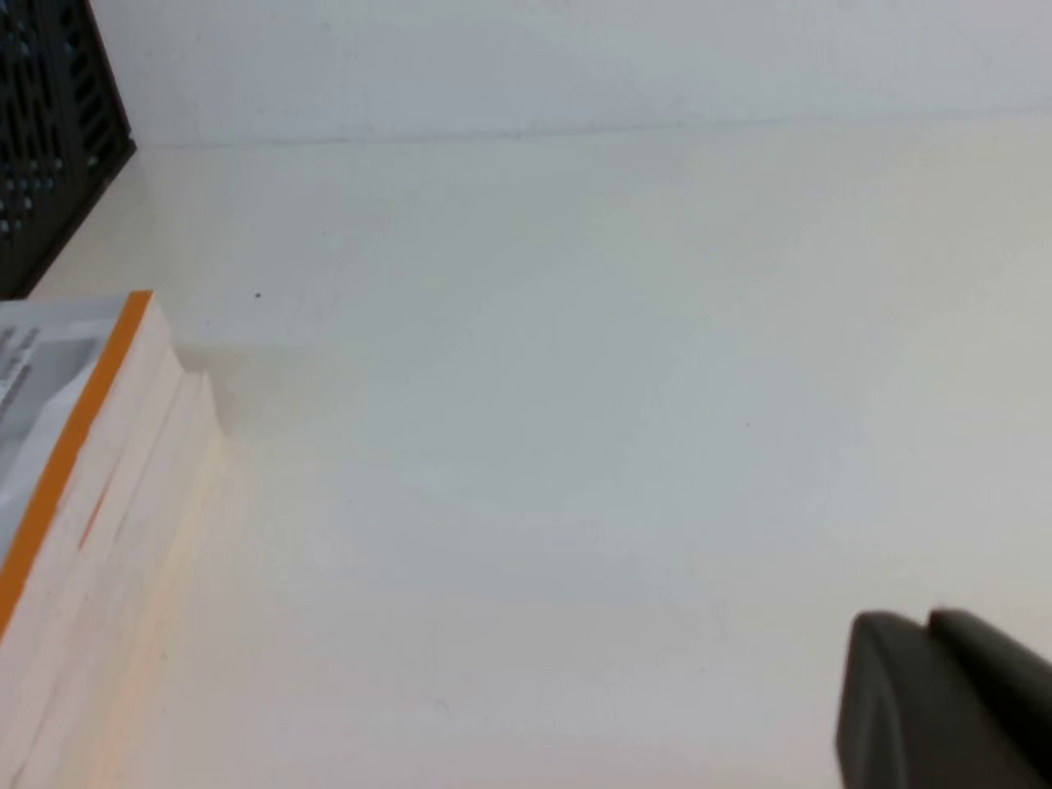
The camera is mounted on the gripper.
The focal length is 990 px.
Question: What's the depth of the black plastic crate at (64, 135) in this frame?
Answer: Roughly 19.8 in

